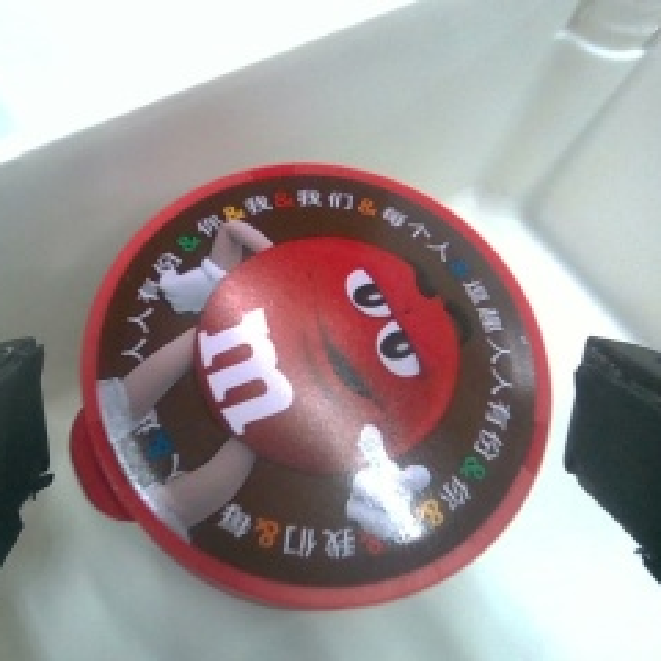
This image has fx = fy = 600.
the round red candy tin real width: 62 millimetres.
